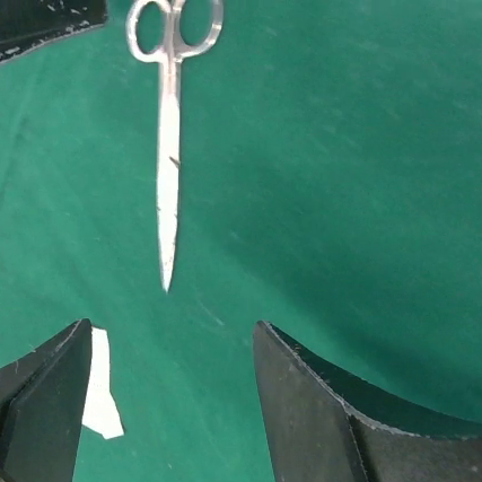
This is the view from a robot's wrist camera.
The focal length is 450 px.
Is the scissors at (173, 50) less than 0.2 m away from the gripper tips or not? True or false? true
